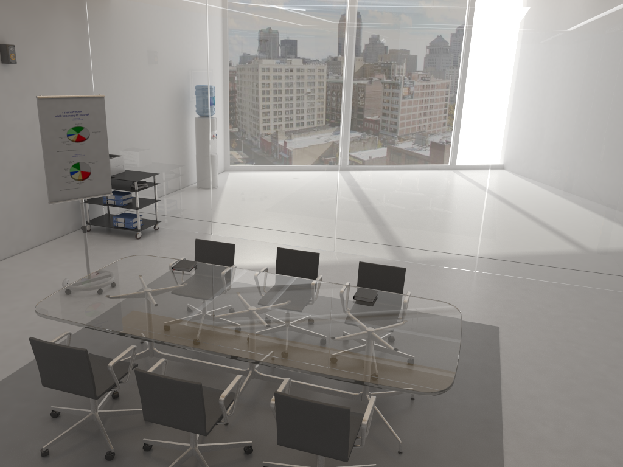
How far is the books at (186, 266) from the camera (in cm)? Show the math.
Endpoints: (173, 263), (196, 267)
Physical size: about 20.1 cm
Size in the image = sqrt((196 - 173)^2 + (267 - 263)^2) = 23 px
Focal length: about 540 px
Depth = focal length * physical size / size in the image = 540 * 20.1 / 23 = 471.9 cm
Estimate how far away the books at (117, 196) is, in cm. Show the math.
Endpoints: (103, 197), (132, 194)
Physical size: about 41.6 cm
Size in the image = sqrt((132 - 103)^2 + (197 - 194)^2) = 29 px
Depth = focal length * physical size / size in the image = 540 * 41.6 / 29 = 774.6 cm
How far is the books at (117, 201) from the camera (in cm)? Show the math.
Endpoints: (103, 200), (132, 200)
Physical size: about 42.0 cm
Size in the image = 132 - 103 = 29 px
Depth = focal length * physical size / size in the image = 540 * 42.0 / 29 = 782.1 cm
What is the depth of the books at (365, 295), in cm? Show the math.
Endpoints: (355, 293), (376, 297)
Physical size: about 17.6 cm
Size in the image = sqrt((376 - 355)^2 + (297 - 293)^2) = 21 px
Depth = focal length * physical size / size in the image = 540 * 17.6 / 21 = 452.6 cm
